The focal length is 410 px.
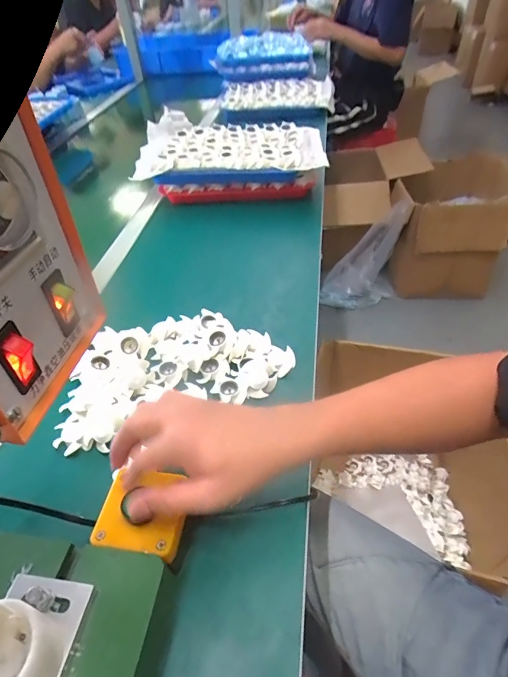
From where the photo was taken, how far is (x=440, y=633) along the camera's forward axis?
1.403 ft

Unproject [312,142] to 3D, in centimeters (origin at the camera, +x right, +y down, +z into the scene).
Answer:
(12.7, -42.2, 88.0)

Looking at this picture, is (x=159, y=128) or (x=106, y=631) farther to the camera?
(x=159, y=128)

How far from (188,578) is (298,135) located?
2.840 ft

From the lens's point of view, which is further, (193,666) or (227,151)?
(227,151)

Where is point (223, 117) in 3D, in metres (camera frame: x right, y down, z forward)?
(-0.094, -0.680, 1.254)

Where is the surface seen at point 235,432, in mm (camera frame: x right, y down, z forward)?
(-14, 72, 312)

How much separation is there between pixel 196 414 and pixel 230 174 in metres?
0.614

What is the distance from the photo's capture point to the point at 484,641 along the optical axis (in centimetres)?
41.0

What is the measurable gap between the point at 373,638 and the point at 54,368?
475mm

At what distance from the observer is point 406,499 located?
1024mm

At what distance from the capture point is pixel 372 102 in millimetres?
1829

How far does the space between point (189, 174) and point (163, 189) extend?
0.073 metres

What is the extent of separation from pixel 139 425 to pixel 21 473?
0.192m

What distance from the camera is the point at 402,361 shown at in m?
0.972

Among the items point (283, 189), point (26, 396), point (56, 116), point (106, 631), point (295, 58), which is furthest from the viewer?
point (295, 58)

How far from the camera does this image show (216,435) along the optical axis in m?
0.308

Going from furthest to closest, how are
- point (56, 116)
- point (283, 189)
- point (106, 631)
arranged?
1. point (56, 116)
2. point (283, 189)
3. point (106, 631)

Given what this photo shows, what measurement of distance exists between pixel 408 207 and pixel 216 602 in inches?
53.93

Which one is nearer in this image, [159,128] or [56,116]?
[159,128]

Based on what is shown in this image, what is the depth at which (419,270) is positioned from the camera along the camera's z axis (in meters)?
1.619

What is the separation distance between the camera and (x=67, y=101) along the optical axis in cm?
129.9

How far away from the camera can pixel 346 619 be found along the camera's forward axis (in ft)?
1.587
